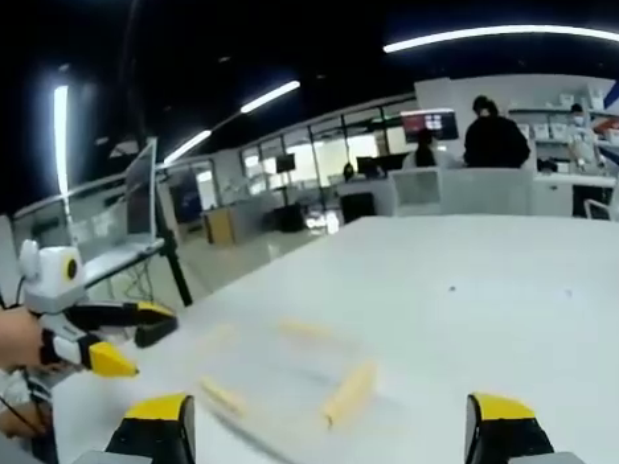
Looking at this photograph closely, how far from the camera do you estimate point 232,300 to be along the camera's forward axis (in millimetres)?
562

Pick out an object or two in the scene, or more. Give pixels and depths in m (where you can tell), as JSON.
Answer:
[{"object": "container", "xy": [283, 384], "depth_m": 0.284}, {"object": "yellow latch", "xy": [348, 394]}]

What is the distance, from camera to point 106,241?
414.7cm

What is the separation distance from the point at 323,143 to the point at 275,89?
4.807 ft

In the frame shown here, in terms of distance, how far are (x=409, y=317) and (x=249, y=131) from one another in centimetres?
563.4

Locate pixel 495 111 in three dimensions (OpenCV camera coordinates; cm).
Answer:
(151.9, -107.5, 182.7)

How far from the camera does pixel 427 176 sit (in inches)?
75.16

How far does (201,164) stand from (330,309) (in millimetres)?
5396

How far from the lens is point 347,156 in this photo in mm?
5197

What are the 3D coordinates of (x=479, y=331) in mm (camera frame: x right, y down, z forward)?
(214, 120, 290)

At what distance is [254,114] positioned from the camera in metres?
5.28

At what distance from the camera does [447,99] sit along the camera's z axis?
4415mm

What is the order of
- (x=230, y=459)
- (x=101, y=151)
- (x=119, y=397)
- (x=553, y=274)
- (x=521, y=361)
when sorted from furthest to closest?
(x=101, y=151) > (x=553, y=274) > (x=119, y=397) > (x=521, y=361) > (x=230, y=459)

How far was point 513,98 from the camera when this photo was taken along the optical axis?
3.63 metres

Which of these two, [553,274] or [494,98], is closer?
[553,274]

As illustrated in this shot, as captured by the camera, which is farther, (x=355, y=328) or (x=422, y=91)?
(x=422, y=91)

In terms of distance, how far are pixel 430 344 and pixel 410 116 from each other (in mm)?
3092

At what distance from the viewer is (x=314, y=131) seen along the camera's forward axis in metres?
5.28
